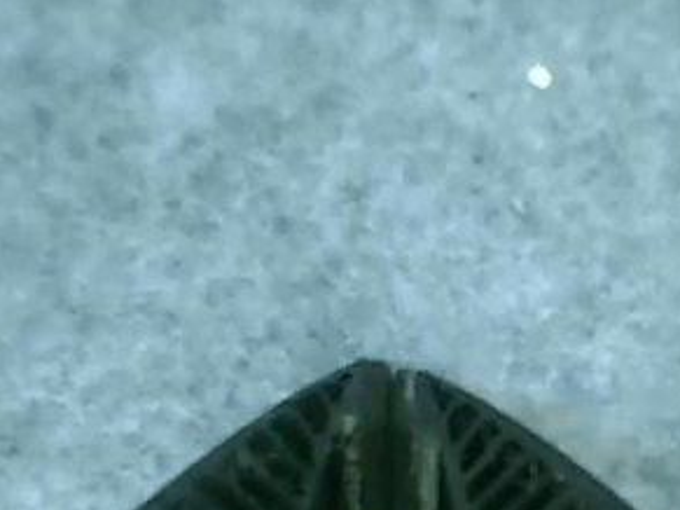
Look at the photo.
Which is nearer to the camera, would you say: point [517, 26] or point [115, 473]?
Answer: Point [517, 26]
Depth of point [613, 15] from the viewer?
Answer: Around 0.099 m
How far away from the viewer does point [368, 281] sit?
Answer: Around 0.115 m
